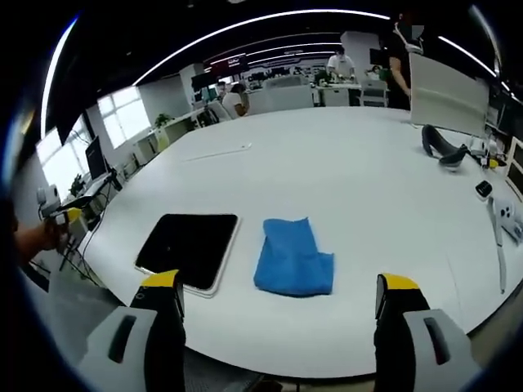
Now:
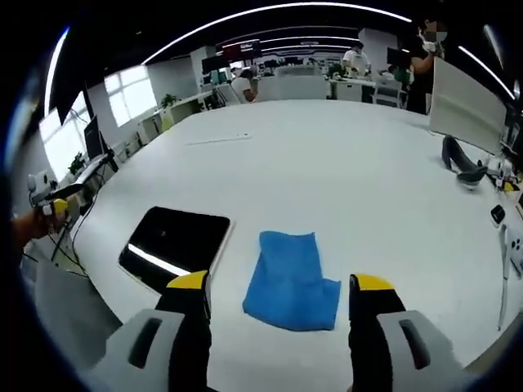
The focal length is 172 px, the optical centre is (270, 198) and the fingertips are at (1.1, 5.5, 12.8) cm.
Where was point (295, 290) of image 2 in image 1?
[296, 264]
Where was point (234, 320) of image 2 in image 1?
[247, 294]
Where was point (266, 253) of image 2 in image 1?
[271, 236]
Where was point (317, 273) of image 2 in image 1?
[313, 248]
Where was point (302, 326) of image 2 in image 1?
[305, 292]
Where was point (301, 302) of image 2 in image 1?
[302, 273]
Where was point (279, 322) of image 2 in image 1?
[284, 291]
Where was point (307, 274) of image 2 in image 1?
[305, 250]
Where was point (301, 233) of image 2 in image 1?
[298, 219]
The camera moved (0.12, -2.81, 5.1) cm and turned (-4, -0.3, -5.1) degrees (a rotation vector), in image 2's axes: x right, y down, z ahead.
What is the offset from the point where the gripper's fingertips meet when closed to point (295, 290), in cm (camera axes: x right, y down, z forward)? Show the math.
Same point in image 1: (296, 264)
Lens distortion: too large to triangulate
Depth ≈ 16.8 cm
Right of the camera ≈ 2.7 cm
Down from the camera ≈ 10.0 cm
From the fingertips = (right, down, depth) − fingertips = (2.7, 10.0, 16.8) − (1.1, 5.5, 12.8) = (1.6, 4.5, 4.0) cm
Would closing now pinch that exact spot? no
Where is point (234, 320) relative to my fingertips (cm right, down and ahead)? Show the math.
Same point in image 1: (247, 294)
Lens distortion: too large to triangulate
Depth ≈ 15.9 cm
Right of the camera ≈ -4.2 cm
Down from the camera ≈ 14.0 cm
From the fingertips = (right, down, depth) − fingertips = (-4.2, 14.0, 15.9) − (1.1, 5.5, 12.8) = (-5.3, 8.5, 3.1) cm
Would closing now pinch that exact spot? no
